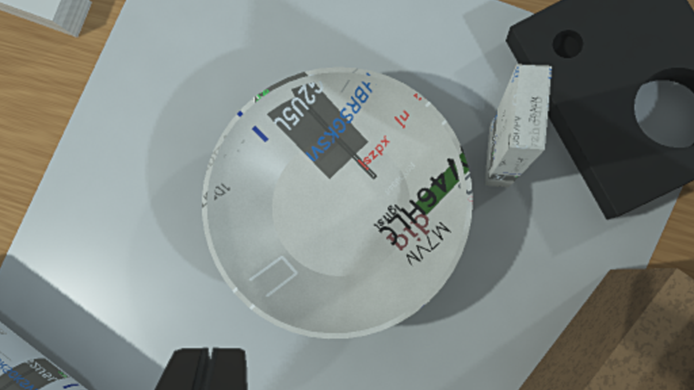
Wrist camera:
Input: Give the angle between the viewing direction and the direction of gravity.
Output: ~11 degrees
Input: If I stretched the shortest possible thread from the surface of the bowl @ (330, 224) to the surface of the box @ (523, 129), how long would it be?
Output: ~0.008m
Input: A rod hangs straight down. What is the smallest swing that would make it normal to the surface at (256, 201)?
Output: ~39 degrees
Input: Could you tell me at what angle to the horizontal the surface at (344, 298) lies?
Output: ~40 degrees
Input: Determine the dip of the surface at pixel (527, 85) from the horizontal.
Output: ~0 degrees
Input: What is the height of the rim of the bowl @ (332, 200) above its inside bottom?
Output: ~0.022m
